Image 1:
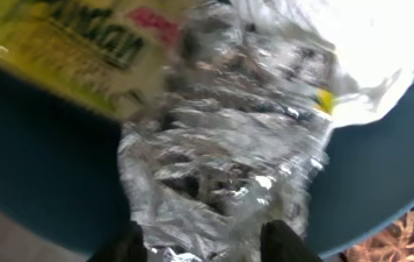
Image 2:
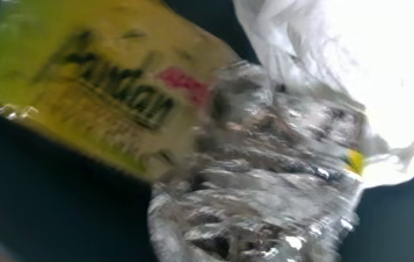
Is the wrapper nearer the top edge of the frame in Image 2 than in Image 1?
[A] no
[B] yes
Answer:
A
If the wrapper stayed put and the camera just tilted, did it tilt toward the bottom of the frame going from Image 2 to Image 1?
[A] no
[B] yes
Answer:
B
